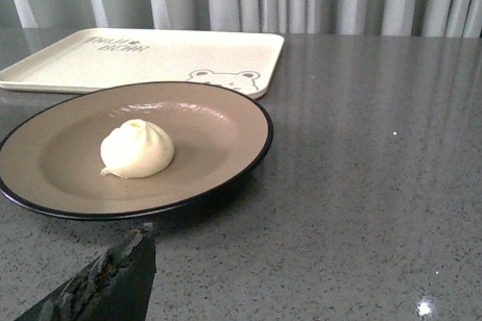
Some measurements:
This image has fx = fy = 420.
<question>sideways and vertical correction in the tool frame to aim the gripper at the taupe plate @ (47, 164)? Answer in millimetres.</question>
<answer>Left by 199 mm, down by 110 mm.</answer>
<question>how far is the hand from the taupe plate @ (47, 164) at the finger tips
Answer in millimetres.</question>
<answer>309 mm.</answer>
